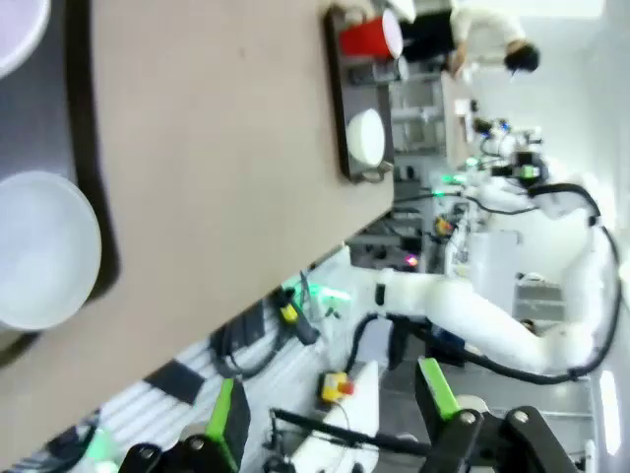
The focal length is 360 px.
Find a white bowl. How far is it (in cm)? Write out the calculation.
Location: (364, 130)
Opposite edges: (365, 110), (365, 164)
Apparent size = 164 − 110 = 54 px
Real size ≈ 10.9 cm
Distance = focal length × real size ÷ apparent size = 360 × 10.9 ÷ 54 = 72.7 cm
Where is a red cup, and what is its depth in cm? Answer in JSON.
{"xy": [377, 38], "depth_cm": 60.8}
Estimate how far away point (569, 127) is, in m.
3.23
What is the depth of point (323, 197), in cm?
66.2
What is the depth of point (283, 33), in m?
0.52
